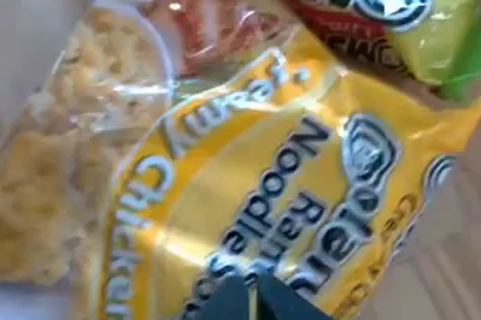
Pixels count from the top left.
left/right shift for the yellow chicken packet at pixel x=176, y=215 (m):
left by 0.019
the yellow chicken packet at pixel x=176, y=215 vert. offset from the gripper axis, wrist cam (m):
up by 0.016
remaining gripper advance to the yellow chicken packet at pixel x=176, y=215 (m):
0.010
